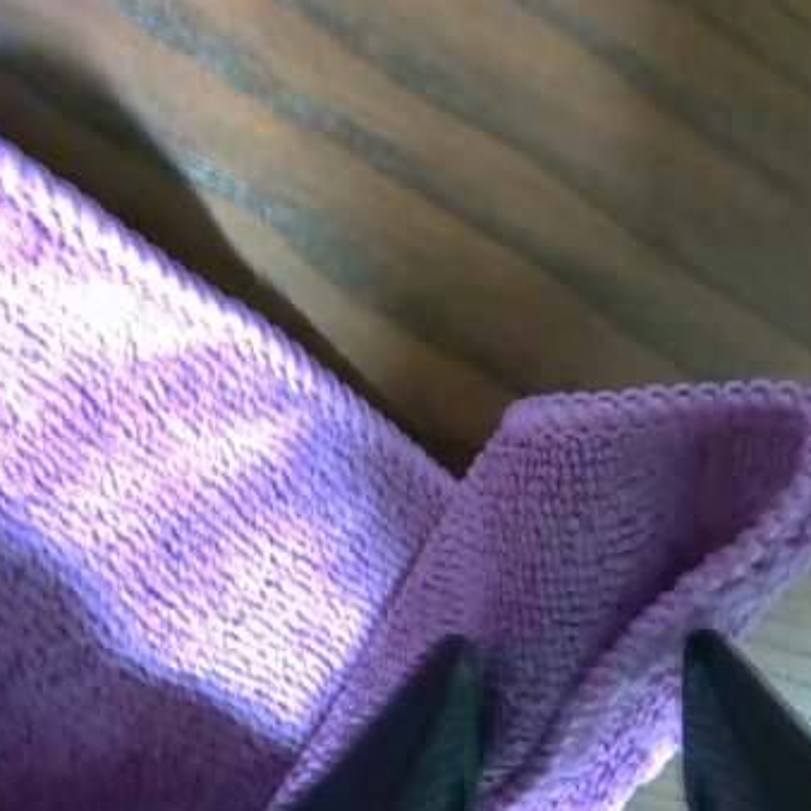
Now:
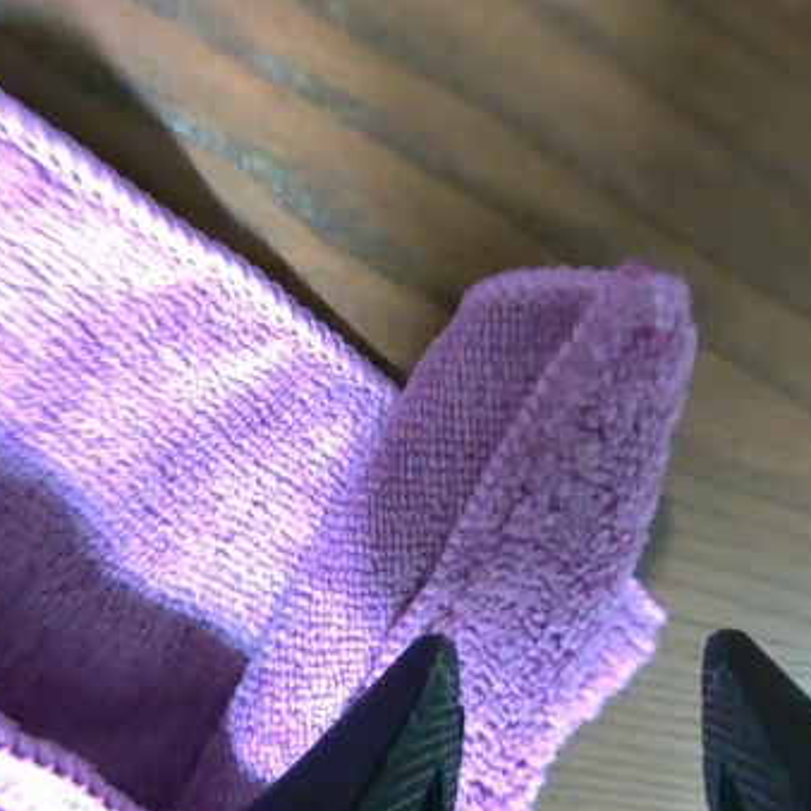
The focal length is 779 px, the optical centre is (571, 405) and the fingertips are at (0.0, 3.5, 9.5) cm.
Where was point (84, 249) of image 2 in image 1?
[86, 309]
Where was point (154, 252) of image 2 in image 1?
[163, 312]
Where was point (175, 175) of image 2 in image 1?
[191, 226]
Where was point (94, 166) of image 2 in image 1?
[99, 219]
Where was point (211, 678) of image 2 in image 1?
[214, 768]
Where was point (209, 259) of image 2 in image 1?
[224, 319]
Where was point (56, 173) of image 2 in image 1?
[56, 228]
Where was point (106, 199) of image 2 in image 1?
[111, 255]
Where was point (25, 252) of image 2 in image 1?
[19, 313]
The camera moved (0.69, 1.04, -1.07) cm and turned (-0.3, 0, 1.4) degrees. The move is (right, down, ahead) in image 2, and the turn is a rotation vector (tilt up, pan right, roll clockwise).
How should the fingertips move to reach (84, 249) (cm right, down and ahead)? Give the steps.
In image 1: (86, 309)
Lens distortion: small
With the camera's turn undone = (86, 309) rotated by (0.3, 0, -1.4) degrees = (83, 317)
Shift in y = 317 − 249 = 68 px
Pixels from centre = 317 − 405 = -88 px
Depth = (focal length × move down − pixels from centre × move ahead) / shift = (779 × 1.04 − (-88) × (-1.07)) / 68 = (810.16 − 94.16) / 68 = 716 / 68 = 10.5 cm
Right of the camera = (x − centre x) × depth / focal length = (84 − 571) × 10.5 / 779 = -6.6 cm
Down from the camera = (y − centre y) × depth / focal length = (249 − 405) × 10.5 / 779 = -2.1 cm
Offset = (right, down, depth) − fingertips = (-6.6, -2.1, 10.5) − (0.0, 3.5, 9.5) = (-6.6, -5.6, 1.0) cm
Between the fingers? no
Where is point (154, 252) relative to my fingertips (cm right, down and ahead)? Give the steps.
In image 1: (163, 312)
Lens distortion: small
With the camera's turn undone = (163, 312) rotated by (0.3, 0, -1.4) degrees = (161, 318)
Shift in y = 318 − 252 = 66 px
Pixels from centre = 318 − 405 = -87 px
Depth = (focal length × move down − pixels from centre × move ahead) / shift = (779 × 1.04 − (-87) × (-1.07)) / 66 = (810.16 − 93.09) / 66 = 717.07 / 66 = 10.9 cm
Right of the camera = (x − centre x) × depth / focal length = (154 − 571) × 10.9 / 779 = -5.8 cm
Down from the camera = (y − centre y) × depth / focal length = (252 − 405) × 10.9 / 779 = -2.1 cm
Offset = (right, down, depth) − fingertips = (-5.8, -2.1, 10.9) − (0.0, 3.5, 9.5) = (-5.8, -5.6, 1.4) cm
Between the fingers? no
